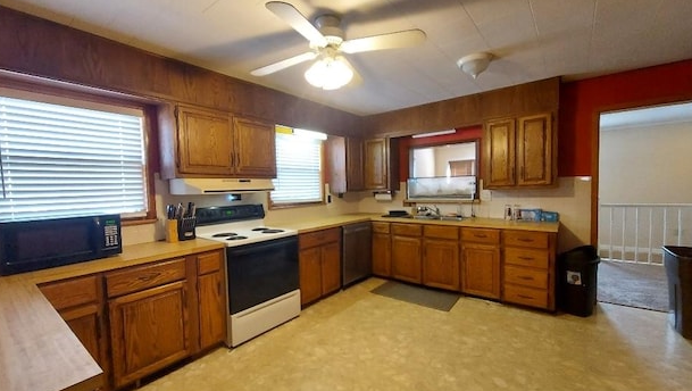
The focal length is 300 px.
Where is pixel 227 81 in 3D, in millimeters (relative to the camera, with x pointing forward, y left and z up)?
(2843, 1120, 1082)

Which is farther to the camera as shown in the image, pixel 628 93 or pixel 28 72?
pixel 628 93

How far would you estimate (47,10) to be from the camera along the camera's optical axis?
179 cm

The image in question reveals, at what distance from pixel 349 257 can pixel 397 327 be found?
1.21 m

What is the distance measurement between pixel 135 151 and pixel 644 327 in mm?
4733

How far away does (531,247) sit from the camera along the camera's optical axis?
120 inches

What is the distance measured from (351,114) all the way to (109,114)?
9.39ft

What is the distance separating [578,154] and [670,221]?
3838 mm

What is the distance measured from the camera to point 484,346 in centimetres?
243

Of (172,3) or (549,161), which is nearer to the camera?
(172,3)

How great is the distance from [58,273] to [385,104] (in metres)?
3.52

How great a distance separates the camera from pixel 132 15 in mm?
1857

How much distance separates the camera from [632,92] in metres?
2.99

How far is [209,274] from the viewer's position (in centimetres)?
240

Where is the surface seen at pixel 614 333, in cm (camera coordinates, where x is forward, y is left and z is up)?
(257, -232, -120)

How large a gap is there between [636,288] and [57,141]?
19.5ft

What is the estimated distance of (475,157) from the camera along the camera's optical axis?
4.00 metres

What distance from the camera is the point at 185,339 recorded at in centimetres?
225

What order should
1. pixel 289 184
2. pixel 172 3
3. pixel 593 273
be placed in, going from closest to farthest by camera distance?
pixel 172 3 < pixel 593 273 < pixel 289 184

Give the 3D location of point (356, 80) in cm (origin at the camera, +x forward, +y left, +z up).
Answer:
(245, -8, 94)

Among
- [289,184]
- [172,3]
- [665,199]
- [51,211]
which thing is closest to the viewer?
[172,3]

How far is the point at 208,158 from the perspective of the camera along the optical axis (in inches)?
106

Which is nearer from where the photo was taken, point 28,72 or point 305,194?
point 28,72
